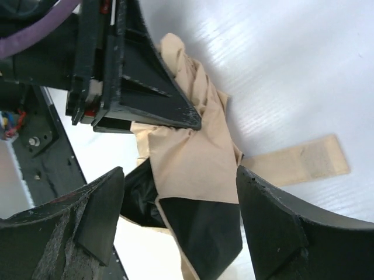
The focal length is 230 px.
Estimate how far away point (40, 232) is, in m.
0.060
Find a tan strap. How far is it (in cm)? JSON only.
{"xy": [303, 158], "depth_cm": 18.8}
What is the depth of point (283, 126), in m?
0.194
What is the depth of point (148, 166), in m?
0.169
